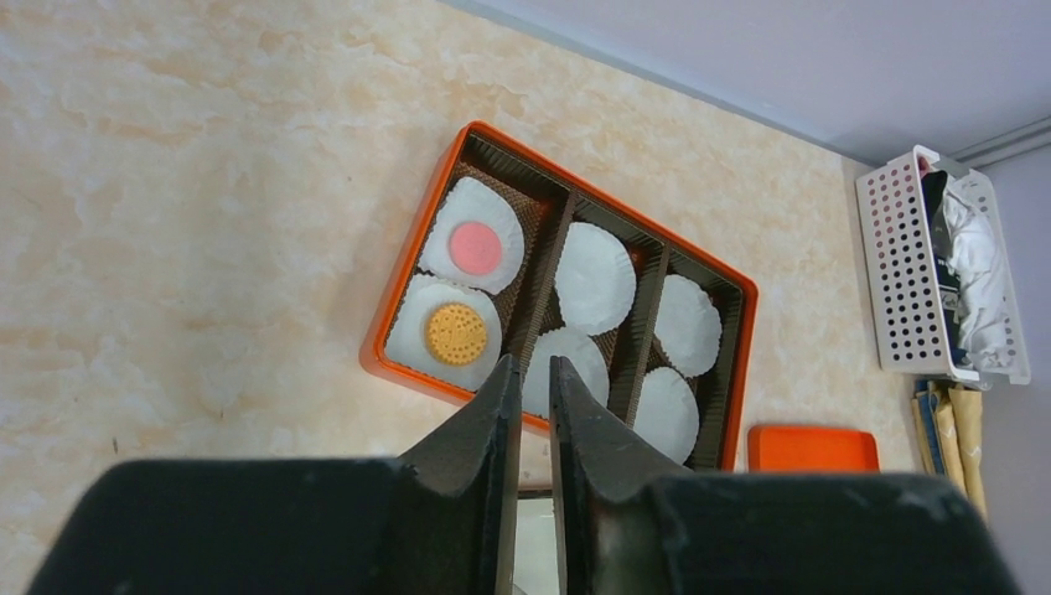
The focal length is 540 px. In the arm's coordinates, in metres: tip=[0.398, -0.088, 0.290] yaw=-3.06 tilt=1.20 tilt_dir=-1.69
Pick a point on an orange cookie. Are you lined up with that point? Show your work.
Orange cookie: at (454, 325)
Going straight down, the gripper lands at: (356, 418)
Error right in the picture: about 0.063 m
Error up in the picture: about 0.071 m
Picture right, in the arm's axes = (cos(yaw), sin(yaw)) = (cos(-3.06), sin(-3.06)) = (-0.997, -0.082)
Picture up, in the arm's axes = (-sin(yaw), cos(yaw)) = (0.082, -0.997)
Move = error right * picture right + error up * picture up = 0.063 * (-0.997, -0.082) + 0.071 * (0.082, -0.997) = (-0.057, -0.076) m
Target = tip + move = (0.398, -0.088) + (-0.057, -0.076) = (0.341, -0.164) m
Distance to move = sqrt((-0.057)^2 + (-0.076)^2) = 0.095 m
Lined up (within 0.02 m)? 0.095 >= 0.02, so no
